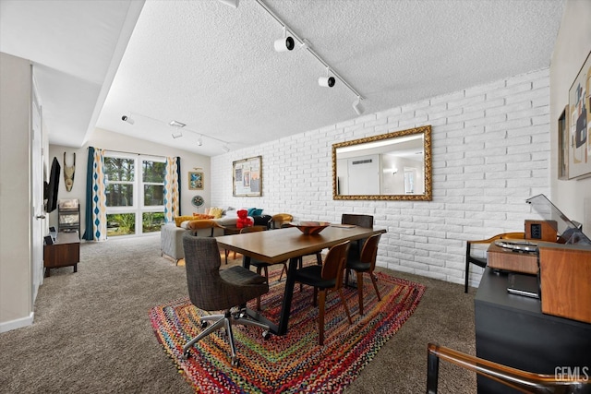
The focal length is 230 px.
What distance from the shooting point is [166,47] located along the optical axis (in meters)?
2.71

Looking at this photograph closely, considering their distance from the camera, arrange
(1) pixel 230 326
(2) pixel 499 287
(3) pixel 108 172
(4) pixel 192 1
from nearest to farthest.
1. (2) pixel 499 287
2. (1) pixel 230 326
3. (4) pixel 192 1
4. (3) pixel 108 172

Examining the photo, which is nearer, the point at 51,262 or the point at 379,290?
the point at 379,290

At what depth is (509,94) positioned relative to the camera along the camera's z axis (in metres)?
2.58

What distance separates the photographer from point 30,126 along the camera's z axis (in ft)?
7.11

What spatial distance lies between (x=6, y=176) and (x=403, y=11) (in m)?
3.60

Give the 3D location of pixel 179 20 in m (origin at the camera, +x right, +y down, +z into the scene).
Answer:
(-1.15, -1.74, 2.30)

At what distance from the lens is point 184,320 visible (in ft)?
6.92

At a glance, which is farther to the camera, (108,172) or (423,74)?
(108,172)

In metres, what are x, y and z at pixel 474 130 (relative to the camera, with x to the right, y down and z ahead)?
(2.15, -0.80, 2.80)

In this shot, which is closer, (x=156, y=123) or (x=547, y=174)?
(x=547, y=174)

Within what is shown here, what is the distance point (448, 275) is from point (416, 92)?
2387 mm

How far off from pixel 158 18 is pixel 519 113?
3.91 m

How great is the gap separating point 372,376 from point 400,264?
7.31 feet

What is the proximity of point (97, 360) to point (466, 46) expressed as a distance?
3.95 m

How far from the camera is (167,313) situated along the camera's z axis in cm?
225

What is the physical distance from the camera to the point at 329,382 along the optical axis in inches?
55.2

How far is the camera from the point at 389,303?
242cm

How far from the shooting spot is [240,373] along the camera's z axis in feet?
4.86

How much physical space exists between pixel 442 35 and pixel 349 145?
2.03m

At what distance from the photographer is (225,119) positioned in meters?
4.64

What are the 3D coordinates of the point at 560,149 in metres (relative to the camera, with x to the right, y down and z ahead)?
(2.11, -0.38, 1.85)

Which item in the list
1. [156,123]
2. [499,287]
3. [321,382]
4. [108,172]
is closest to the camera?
[499,287]
